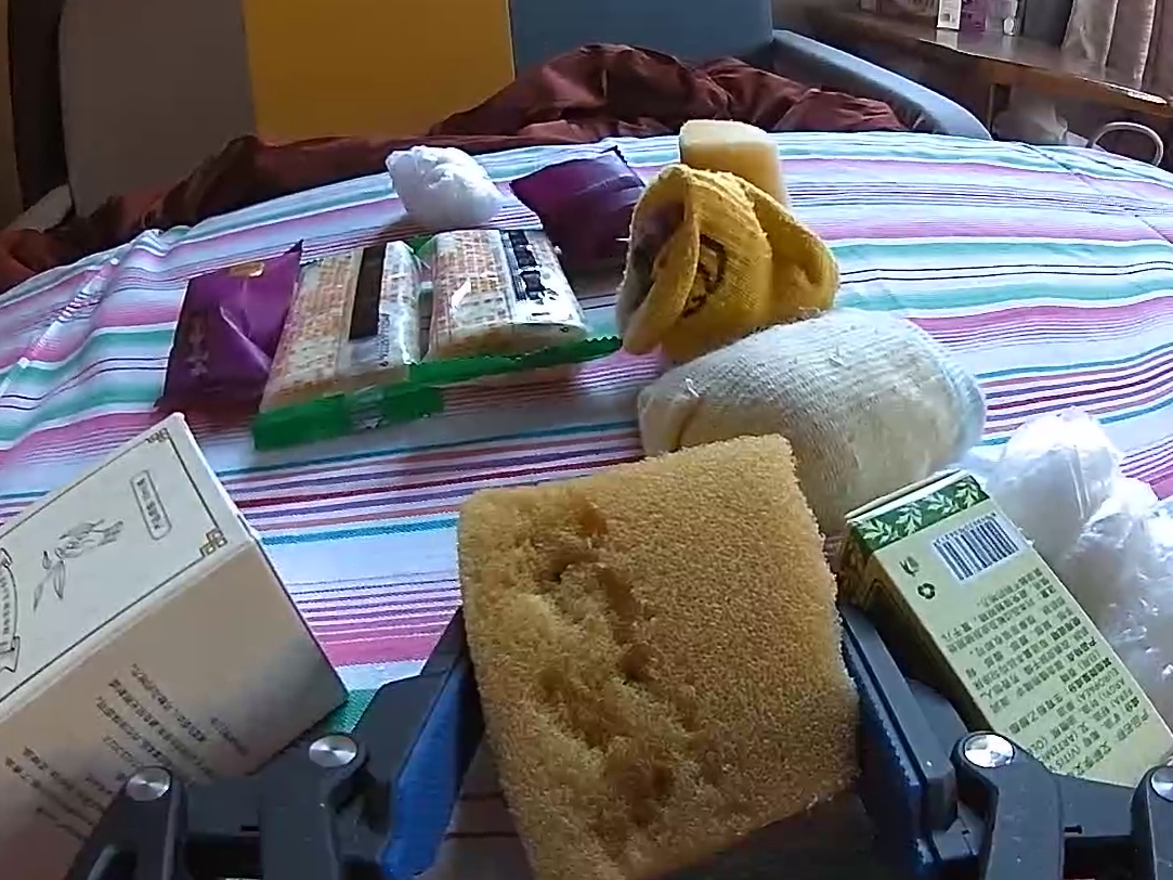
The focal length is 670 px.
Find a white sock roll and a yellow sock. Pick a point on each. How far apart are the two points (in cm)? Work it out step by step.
White sock roll: at (826, 400), depth ≈ 13.4 cm
Yellow sock: at (727, 271), depth ≈ 17.0 cm
Offset across the image ≈ 4.0 cm
Depth offset = 17.0 - 13.4 = 3.6 cm
Total distance = √(offset across the image² + depth offset²) = √(4.0² + 3.6²) = 5.4 cm
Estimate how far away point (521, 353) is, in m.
0.193
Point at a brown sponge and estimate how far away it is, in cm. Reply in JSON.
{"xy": [651, 649], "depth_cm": 9.6}
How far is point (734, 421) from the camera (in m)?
0.136
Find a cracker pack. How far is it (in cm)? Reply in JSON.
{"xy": [500, 289], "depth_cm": 20.8}
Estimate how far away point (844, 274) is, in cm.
26.3
